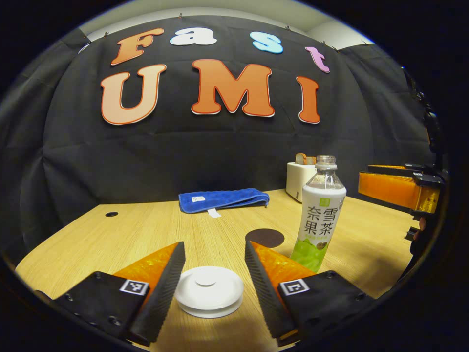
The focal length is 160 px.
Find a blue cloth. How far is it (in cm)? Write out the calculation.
Position in the image: (220, 199)
Edge pixels: (179, 204), (268, 195)
Size in pixels = √((268 - 179)² + (204 - 195)²) = 89 px
True size ≈ 35.5 cm
Distance from the camera = focal length · true size / size in pixels = 160 · 35.5 / 89 = 63.8 cm
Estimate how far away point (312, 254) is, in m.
0.160
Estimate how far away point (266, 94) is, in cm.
56.7
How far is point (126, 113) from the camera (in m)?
0.543
